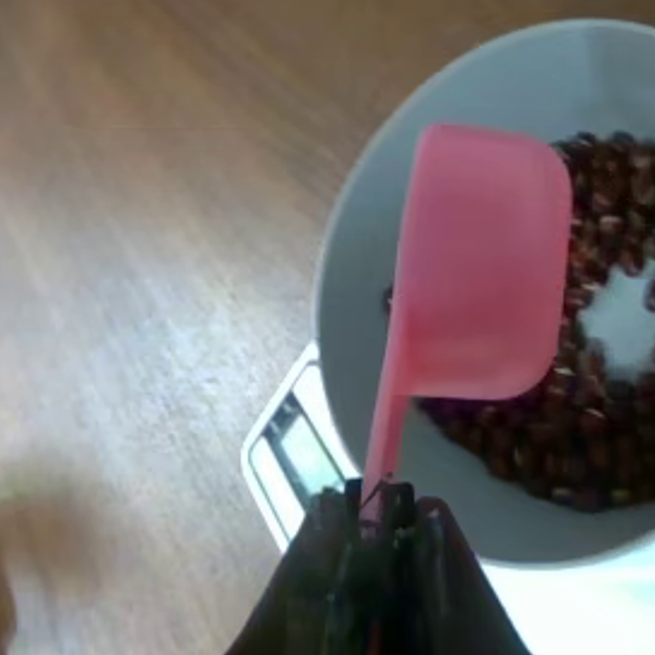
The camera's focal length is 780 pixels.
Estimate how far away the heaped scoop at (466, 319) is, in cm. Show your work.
Real span ≈ 2.4 cm
Edges: (391, 308), (558, 333)
Span in the image = √((558 - 391)² + (333 - 308)²) = 169 px
Distance = focal length × real span / span in the image = 780 × 2.4 / 169 = 11.1 cm
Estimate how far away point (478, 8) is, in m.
0.32
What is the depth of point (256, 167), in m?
0.38
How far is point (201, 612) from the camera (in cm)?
32.5
